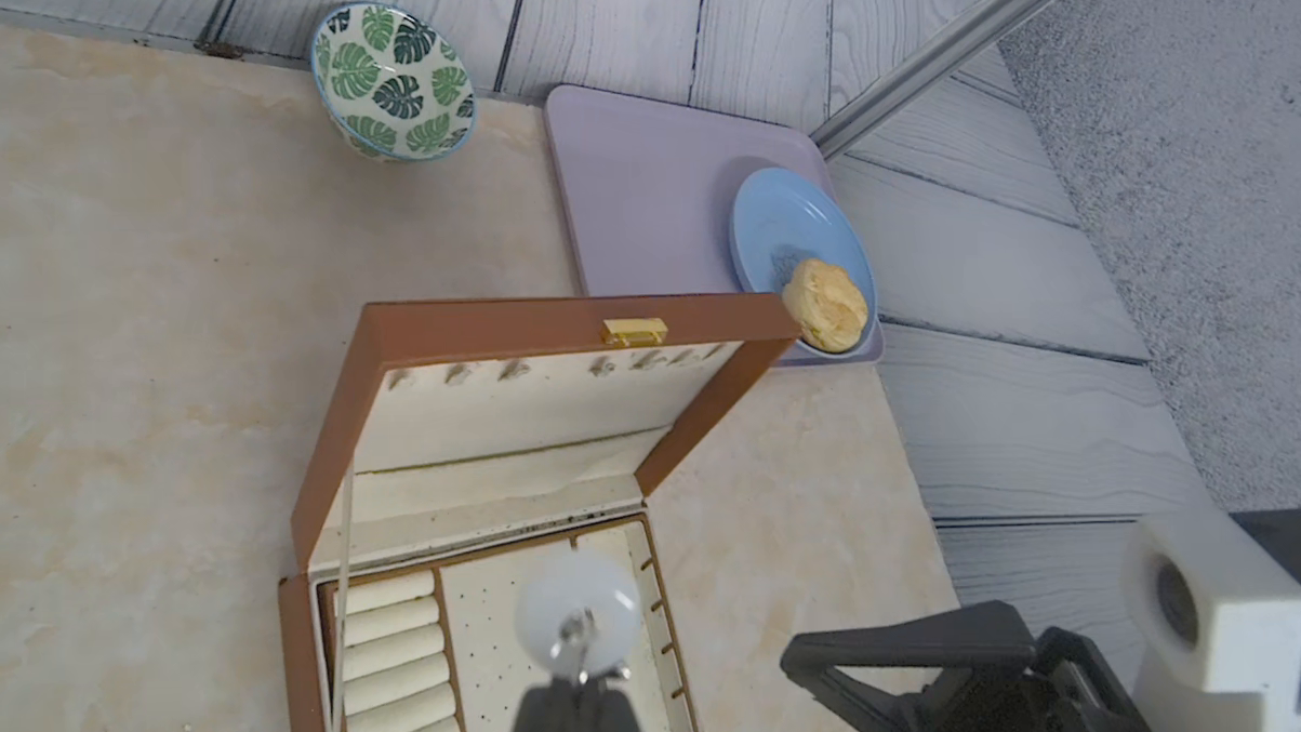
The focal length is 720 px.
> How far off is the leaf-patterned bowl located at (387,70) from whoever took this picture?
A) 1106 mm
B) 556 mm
B
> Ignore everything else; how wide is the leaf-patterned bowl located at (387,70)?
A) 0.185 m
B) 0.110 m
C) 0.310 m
B
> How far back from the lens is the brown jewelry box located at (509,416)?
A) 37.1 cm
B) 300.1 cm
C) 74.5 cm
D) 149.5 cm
A
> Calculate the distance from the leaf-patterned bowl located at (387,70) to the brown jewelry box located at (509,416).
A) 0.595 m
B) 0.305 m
B
